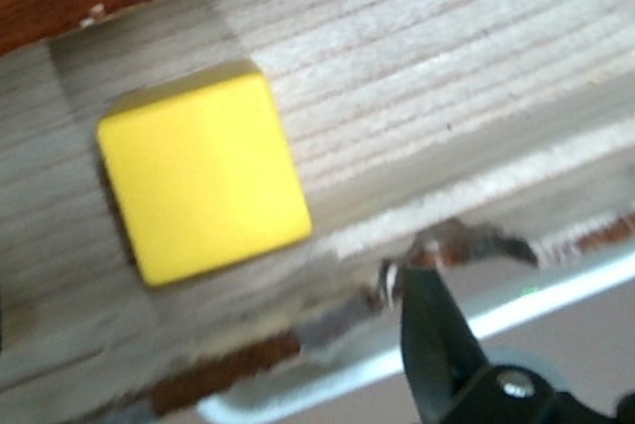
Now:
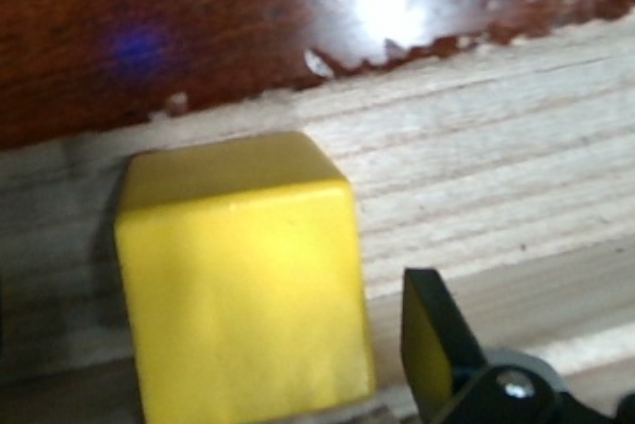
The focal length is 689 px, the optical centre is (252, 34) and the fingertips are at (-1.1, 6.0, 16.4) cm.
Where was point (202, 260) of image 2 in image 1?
[162, 146]
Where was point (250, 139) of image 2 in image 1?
[208, 69]
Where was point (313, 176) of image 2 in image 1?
[239, 74]
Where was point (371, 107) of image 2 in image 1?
[301, 31]
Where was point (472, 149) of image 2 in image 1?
[391, 53]
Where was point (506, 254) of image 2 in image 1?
[436, 135]
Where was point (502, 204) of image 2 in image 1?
[425, 94]
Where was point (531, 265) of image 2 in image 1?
[457, 140]
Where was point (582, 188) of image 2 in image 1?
[491, 72]
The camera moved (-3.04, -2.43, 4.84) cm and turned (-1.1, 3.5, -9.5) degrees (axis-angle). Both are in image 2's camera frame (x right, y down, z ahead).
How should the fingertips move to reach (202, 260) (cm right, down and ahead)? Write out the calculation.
In image 1: (162, 146)
Lens distortion: small
With the camera's turn undone = (162, 146) rotated by (1.1, -3.5, 9.5) degrees = (103, 114)
Disparity in y = 114 − 260 = -146 px
Pixels from centre = 114 − 34 = 80 px
Depth = (focal length × move down − pixels from centre × move ahead) ÷ disparity = (689 × (-2.43) − 80 × 4.84) ÷ (-146) = (-1674.27 − 387.2) ÷ (-146) = -2061.47 ÷ (-146) = 14.1 cm
Right of the camera = (x − centre x) × depth ÷ focal length = (202 − 252) × 14.1 ÷ 689 = -1.0 cm
Down from the camera = (y − centre y) × depth ÷ focal length = (260 − 34) × 14.1 ÷ 689 = 4.6 cm
Offset = (right, down, depth) − fingertips = (-1.0, 4.6, 14.1) − (-1.1, 6.0, 16.4) = (0.1, -1.4, -2.3) cm
Is that point where the fingertips would close? maybe
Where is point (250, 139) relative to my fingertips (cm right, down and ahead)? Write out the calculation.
In image 1: (208, 69)
Lens distortion: small
With the camera's turn undone = (208, 69) rotated by (1.1, -3.5, 9.5) degrees = (162, 45)
Disparity in y = 45 − 139 = -94 px
Pixels from centre = 45 − 34 = 11 px
Depth = (focal length × move down − pixels from centre × move ahead) ÷ disparity = (689 × (-2.43) − 11 × 4.84) ÷ (-94) = (-1674.27 − 53.24) ÷ (-94) = -1727.51 ÷ (-94) = 18.4 cm
Right of the camera = (x − centre x) × depth ÷ focal length = (250 − 252) × 18.4 ÷ 689 = -0.1 cm
Down from the camera = (y − centre y) × depth ÷ focal length = (139 − 34) × 18.4 ÷ 689 = 2.8 cm
Offset = (right, down, depth) − fingertips = (-0.1, 2.8, 18.4) − (-1.1, 6.0, 16.4) = (1.0, -3.2, 2.0) cm
Is that point where the fingertips would close? no
